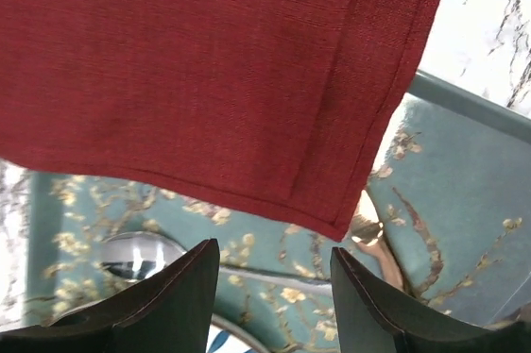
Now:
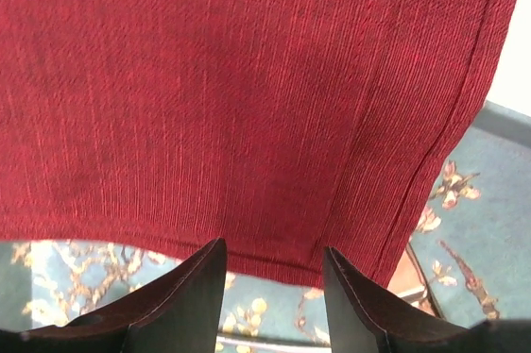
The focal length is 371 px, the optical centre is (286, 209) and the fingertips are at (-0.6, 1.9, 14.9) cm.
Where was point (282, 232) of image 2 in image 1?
[269, 172]
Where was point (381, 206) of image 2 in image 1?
[345, 153]
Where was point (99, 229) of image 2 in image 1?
[125, 167]
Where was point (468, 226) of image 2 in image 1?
[413, 176]
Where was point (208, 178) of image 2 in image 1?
[214, 125]
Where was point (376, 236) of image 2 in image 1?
[341, 178]
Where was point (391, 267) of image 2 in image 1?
[353, 205]
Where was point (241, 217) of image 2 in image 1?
[238, 159]
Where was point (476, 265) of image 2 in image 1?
[421, 209]
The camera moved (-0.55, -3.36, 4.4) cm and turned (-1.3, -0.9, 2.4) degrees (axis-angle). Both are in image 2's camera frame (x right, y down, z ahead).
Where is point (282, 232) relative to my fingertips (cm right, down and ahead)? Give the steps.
Match in image 1: (269, 172)
Lens distortion: small
With the camera's turn undone = (269, 172) rotated by (1.3, 0.9, -2.4) degrees = (273, 164)
Disparity in y = 164 − 232 = -68 px
Pixels from centre = 164 − 209 = -45 px
Depth = (focal length × move down − pixels from centre × move ahead) ÷ disparity = (371 × (-3.36) − (-45) × 4.4) ÷ (-68) = (-1246.56 − (-198)) ÷ (-68) = -1048.56 ÷ (-68) = 15.4 cm
Right of the camera = (x − centre x) × depth ÷ focal length = (282 − 286) × 15.4 ÷ 371 = -0.2 cm
Down from the camera = (y − centre y) × depth ÷ focal length = (232 − 209) × 15.4 ÷ 371 = 1.0 cm
Offset = (right, down, depth) − fingertips = (-0.2, 1.0, 15.4) − (-0.6, 1.9, 14.9) = (0.4, -0.9, 0.5) cm
Would closing now pinch that exact spot? maybe
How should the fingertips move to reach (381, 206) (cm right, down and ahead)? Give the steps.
Match in image 1: (345, 153)
Lens distortion: small
With the camera's turn undone = (345, 153) rotated by (1.3, 0.9, -2.4) degrees = (349, 142)
Disparity in y = 142 − 206 = -64 px
Pixels from centre = 142 − 209 = -67 px
Depth = (focal length × move down − pixels from centre × move ahead) ÷ disparity = (371 × (-3.36) − (-67) × 4.4) ÷ (-64) = (-1246.56 − (-294.8)) ÷ (-64) = -951.76 ÷ (-64) = 14.9 cm
Right of the camera = (x − centre x) × depth ÷ focal length = (381 − 286) × 14.9 ÷ 371 = 3.8 cm
Down from the camera = (y − centre y) × depth ÷ focal length = (206 − 209) × 14.9 ÷ 371 = -0.1 cm
Offset = (right, down, depth) − fingertips = (3.8, -0.1, 14.9) − (-0.6, 1.9, 14.9) = (4.4, -2.0, 0.0) cm
Would closing now pinch that exact spot? no
